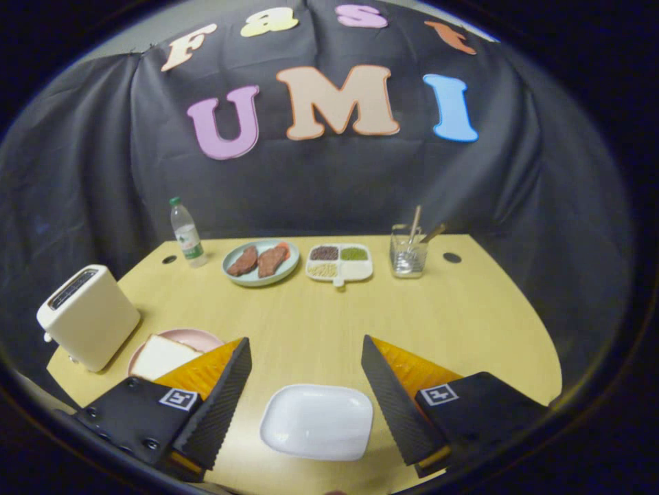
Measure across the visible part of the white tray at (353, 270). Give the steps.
Real size ≈ 16.6 cm
Opposite edges: (305, 265), (372, 265)
Apparent size = 372 − 305 = 67 px
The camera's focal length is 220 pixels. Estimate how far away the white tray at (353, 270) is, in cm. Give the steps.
Distance from the camera = focal length × real size ÷ apparent size = 220 × 16.6 ÷ 67 = 54.5 cm
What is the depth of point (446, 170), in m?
0.57
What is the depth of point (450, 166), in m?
0.56
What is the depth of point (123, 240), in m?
0.70
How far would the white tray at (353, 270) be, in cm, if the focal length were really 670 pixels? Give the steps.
Distance from the camera = focal length × real size ÷ apparent size = 670 × 16.6 ÷ 67 = 166.0 cm
